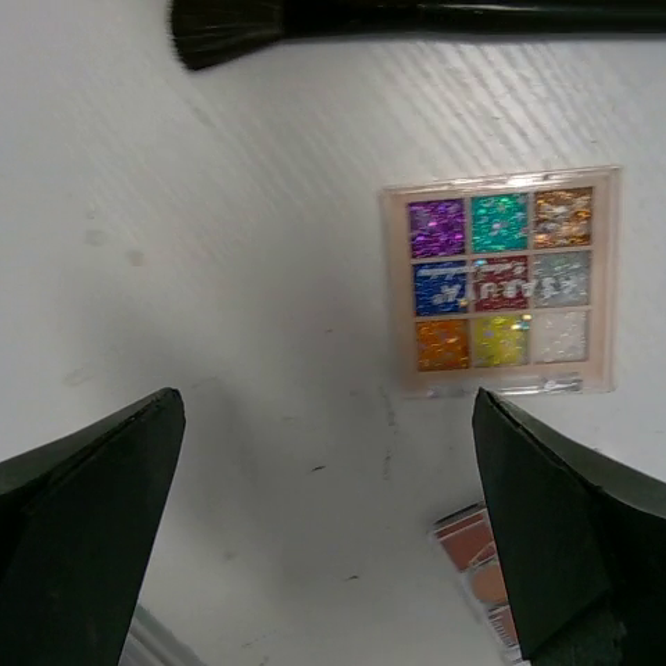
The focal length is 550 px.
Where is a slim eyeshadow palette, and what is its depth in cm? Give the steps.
Location: (502, 262)
Edge pixels: (392, 288), (613, 278)
Size in the image = √((613 - 392)² + (288 - 278)²) = 221 px
Real size ≈ 7.1 cm
Distance from the camera = focal length × real size / size in the image = 550 × 7.1 / 221 = 17.7 cm
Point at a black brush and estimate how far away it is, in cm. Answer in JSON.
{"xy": [215, 31], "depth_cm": 15.7}
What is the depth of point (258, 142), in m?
0.171
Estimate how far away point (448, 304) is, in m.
0.180
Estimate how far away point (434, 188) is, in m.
0.170
